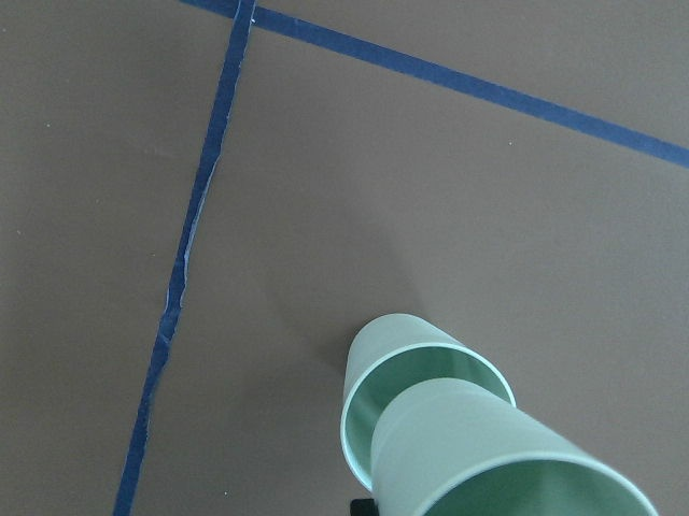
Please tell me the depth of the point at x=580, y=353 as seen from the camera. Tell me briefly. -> Close to 30.1 cm.
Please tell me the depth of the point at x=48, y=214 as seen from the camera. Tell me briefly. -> Close to 26.5 cm.
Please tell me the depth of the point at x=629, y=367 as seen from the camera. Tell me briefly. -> Close to 30.5 cm.
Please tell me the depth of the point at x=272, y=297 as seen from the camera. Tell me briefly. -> Close to 28.1 cm.
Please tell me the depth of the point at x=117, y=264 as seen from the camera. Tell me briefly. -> Close to 27.1 cm.
